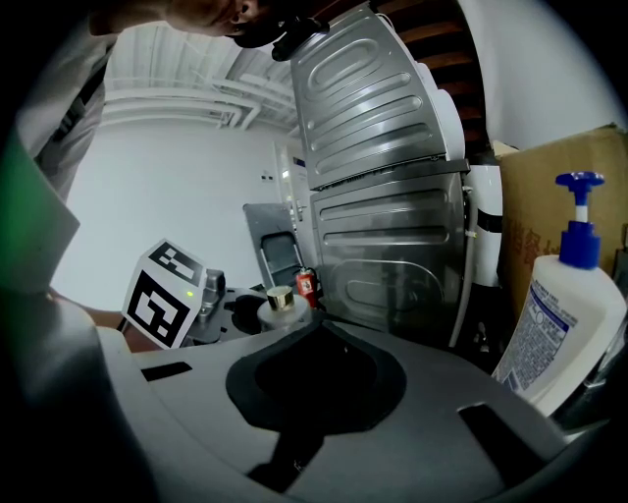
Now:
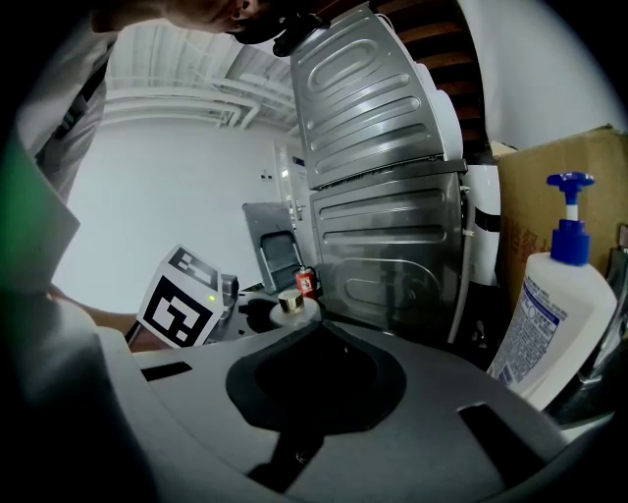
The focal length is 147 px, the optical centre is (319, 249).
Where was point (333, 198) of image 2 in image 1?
[333, 199]
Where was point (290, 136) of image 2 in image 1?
[291, 136]
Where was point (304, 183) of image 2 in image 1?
[305, 183]
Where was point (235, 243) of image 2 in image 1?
[236, 243]
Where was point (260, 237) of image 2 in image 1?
[260, 238]
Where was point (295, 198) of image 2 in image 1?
[296, 199]
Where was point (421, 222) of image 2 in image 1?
[422, 223]
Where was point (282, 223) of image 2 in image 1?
[282, 224]
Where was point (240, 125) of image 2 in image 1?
[241, 126]
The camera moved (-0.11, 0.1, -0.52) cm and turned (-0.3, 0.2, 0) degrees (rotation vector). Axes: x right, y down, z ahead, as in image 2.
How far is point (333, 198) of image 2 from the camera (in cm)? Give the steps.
Match in image 1: (333, 199)
Lens distortion: small
With the camera's turn undone = (333, 199) rotated by (0.3, -0.2, 0) degrees = (333, 198)
Parallax in x = 333 - 333 = 0 px, too small to triangulate
Depth ~ 50.2 cm
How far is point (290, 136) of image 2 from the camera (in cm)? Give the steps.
Match in image 1: (291, 136)
Lens distortion: too large to triangulate
Depth ~ 212.2 cm
